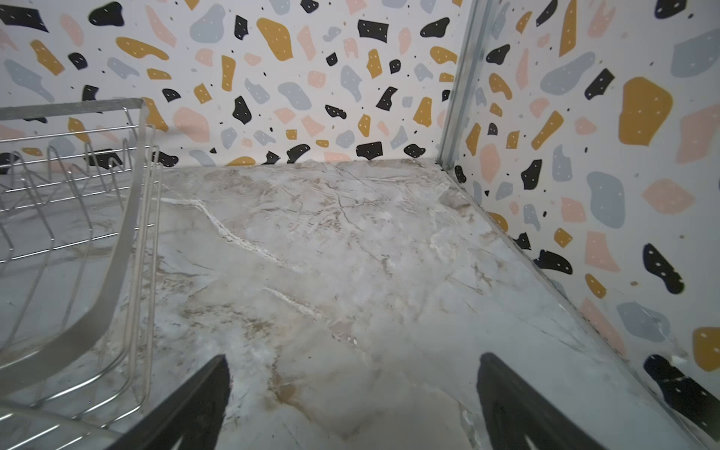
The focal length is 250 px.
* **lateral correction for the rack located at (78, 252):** Left
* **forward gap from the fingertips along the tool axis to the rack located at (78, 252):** 7.2 inches
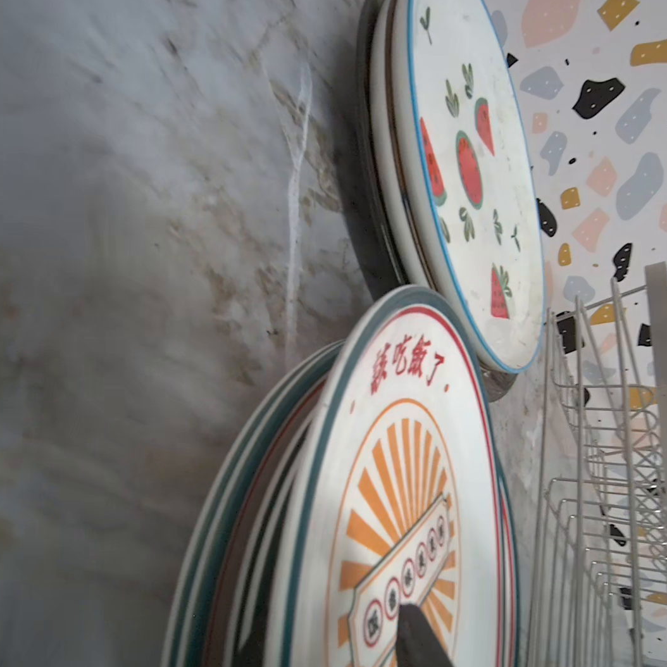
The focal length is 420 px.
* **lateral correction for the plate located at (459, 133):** Right
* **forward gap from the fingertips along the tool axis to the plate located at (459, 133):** 8.4 inches
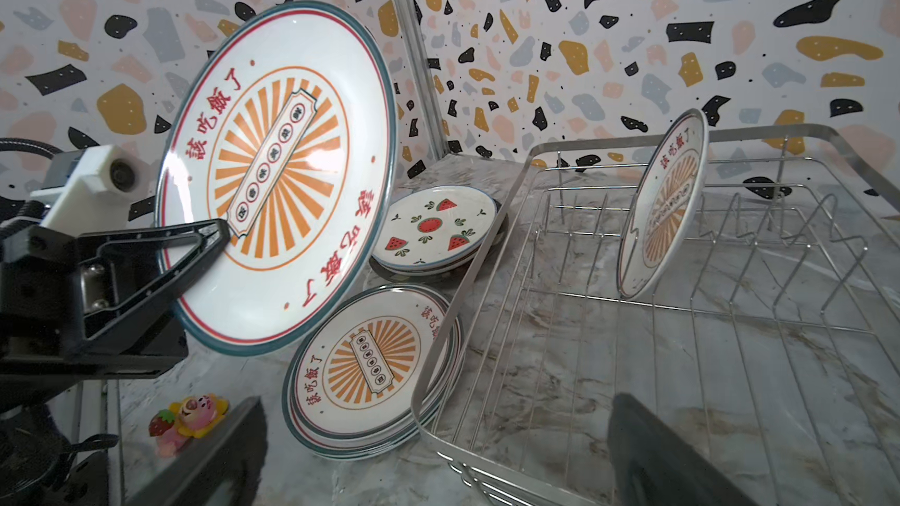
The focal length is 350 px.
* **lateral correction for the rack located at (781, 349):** Right
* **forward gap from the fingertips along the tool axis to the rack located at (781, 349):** 6.1 inches
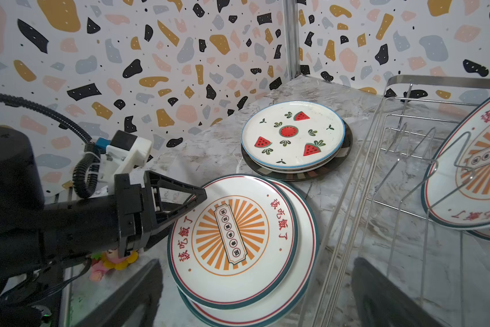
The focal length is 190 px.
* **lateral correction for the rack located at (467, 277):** Right
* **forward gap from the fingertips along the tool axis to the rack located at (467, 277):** 2.8 inches
